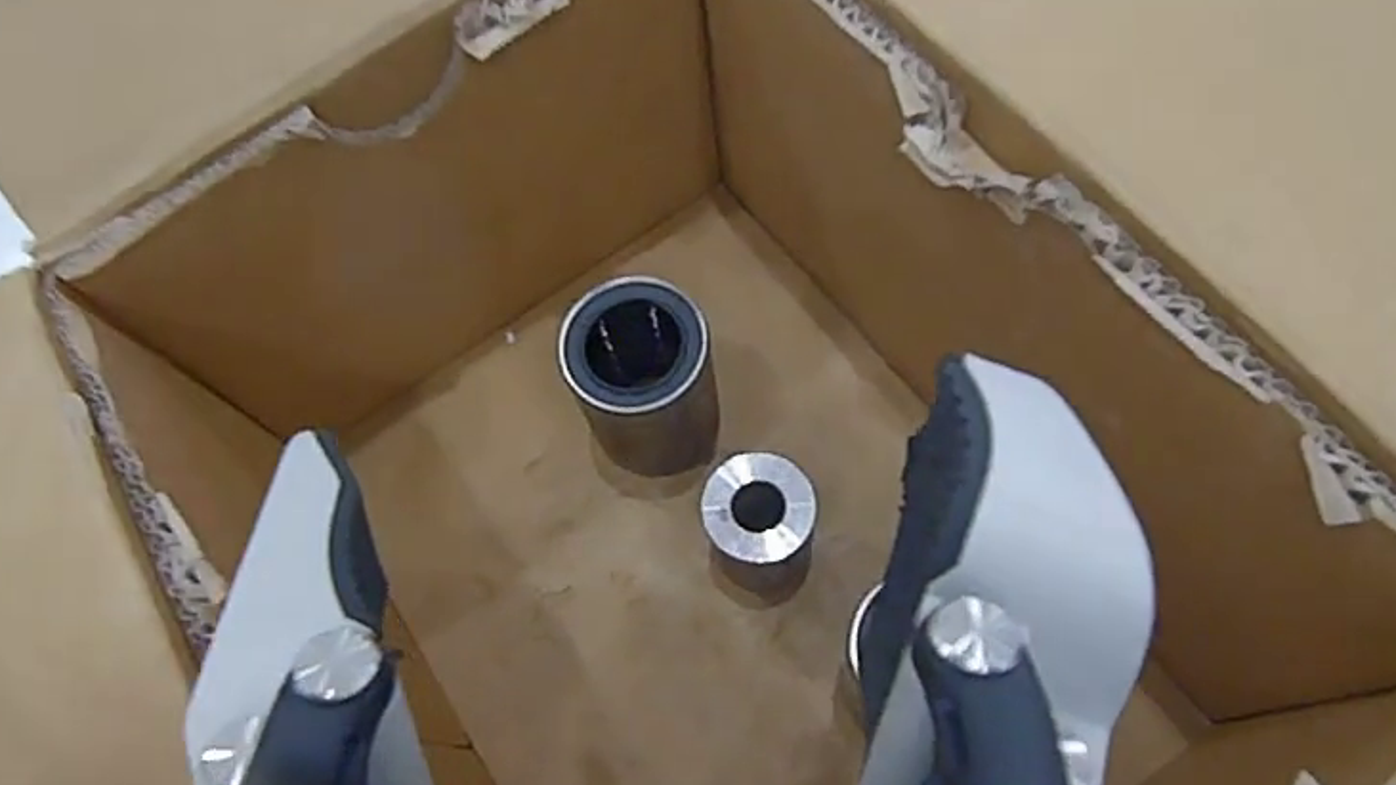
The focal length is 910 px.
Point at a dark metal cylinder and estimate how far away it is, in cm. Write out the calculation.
Position in the image: (633, 342)
Edge pixels: (623, 277), (651, 476)
Apparent span = sqrt((651 - 623)^2 + (476 - 277)^2) = 201 px
True span ≈ 7.5 cm
Depth = focal length * true span / apparent span = 910 * 7.5 / 201 = 34.0 cm
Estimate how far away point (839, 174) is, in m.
0.31
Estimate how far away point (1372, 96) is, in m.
0.20
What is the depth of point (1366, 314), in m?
0.18
